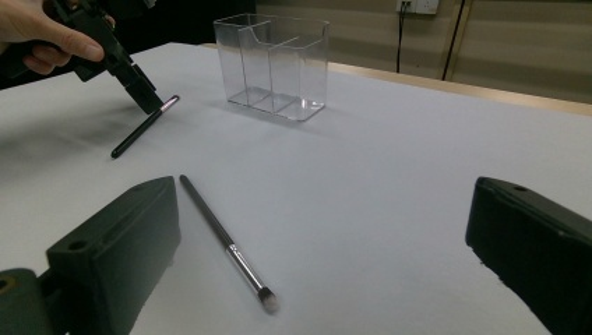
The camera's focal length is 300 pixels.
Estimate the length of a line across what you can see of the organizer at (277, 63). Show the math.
Actual size ≈ 13.4 cm
Edges: (221, 65), (327, 69)
Size in the image = √((327 − 221)² + (69 − 65)²) = 106 px
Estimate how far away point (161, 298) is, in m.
0.181
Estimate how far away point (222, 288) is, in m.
0.185
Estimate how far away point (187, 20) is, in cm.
108.2
